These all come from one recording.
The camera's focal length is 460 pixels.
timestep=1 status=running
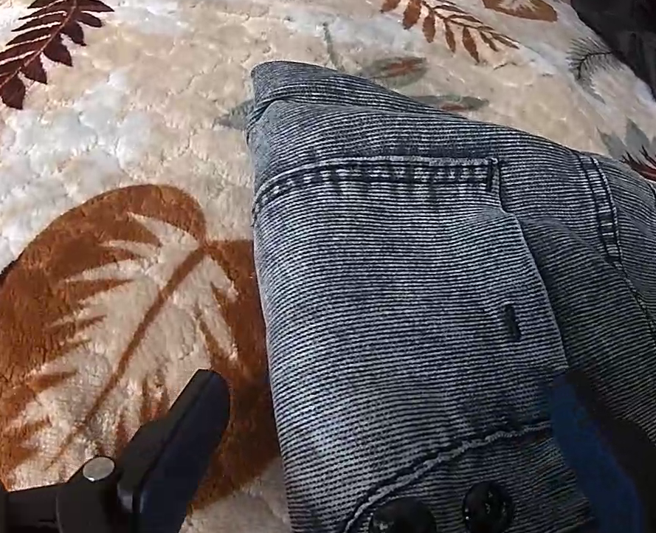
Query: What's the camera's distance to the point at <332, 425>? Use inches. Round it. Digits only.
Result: 4
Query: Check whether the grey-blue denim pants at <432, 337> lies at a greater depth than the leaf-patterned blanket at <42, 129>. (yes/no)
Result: No.
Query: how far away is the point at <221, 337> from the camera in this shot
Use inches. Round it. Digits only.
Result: 6
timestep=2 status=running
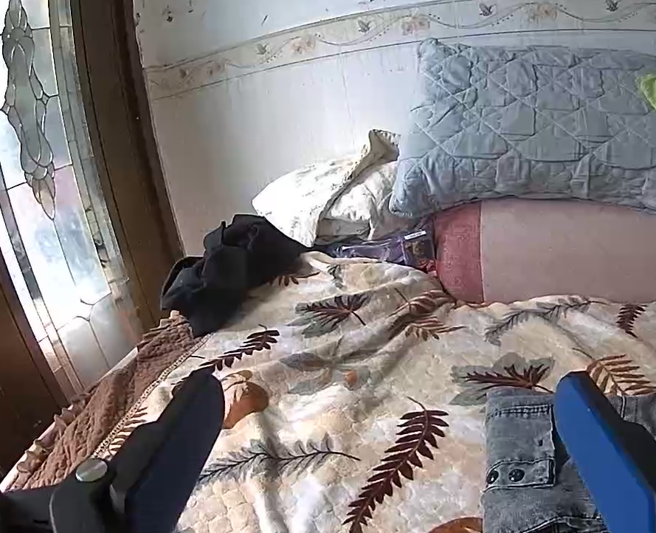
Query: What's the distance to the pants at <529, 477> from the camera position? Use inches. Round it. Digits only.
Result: 14
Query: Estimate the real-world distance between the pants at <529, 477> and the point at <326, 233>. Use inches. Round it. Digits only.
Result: 26
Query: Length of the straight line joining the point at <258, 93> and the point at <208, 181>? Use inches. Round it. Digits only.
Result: 13
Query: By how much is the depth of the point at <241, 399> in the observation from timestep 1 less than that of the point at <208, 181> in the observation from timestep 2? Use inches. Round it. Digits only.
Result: 49
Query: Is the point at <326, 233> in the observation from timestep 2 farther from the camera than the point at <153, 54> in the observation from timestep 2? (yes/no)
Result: No.
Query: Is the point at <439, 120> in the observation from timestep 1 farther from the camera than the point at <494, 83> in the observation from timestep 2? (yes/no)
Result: No.
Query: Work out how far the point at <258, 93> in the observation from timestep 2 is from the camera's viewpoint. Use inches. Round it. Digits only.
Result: 47
